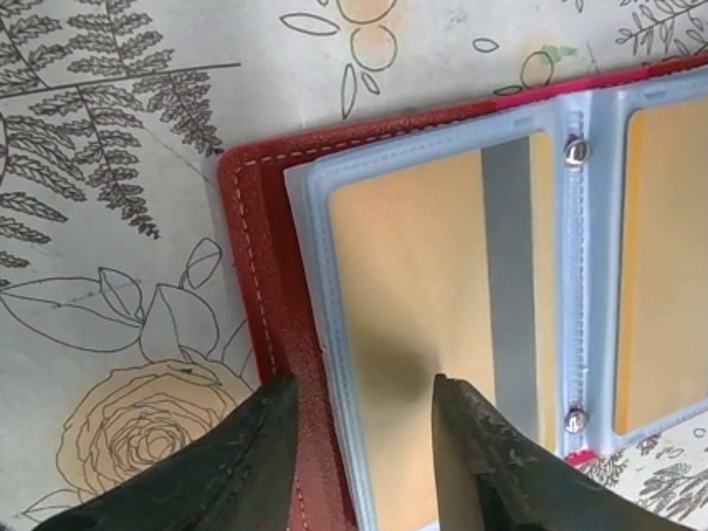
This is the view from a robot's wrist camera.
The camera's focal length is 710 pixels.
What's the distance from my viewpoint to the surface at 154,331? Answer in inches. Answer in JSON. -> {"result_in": 5.5}
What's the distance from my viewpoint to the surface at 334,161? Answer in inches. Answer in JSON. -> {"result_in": 5.2}
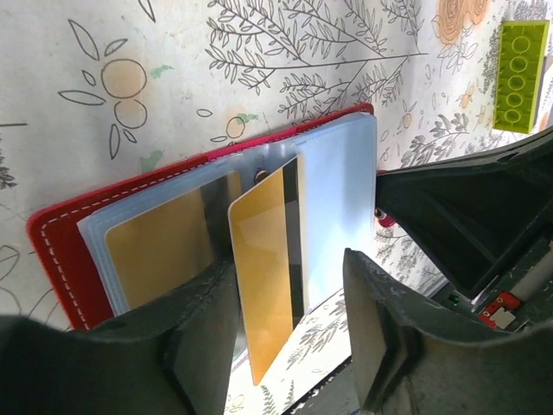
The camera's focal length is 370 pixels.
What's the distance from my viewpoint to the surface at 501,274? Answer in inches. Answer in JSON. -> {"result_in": 6.0}
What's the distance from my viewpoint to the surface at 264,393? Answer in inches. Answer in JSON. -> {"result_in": 8.2}
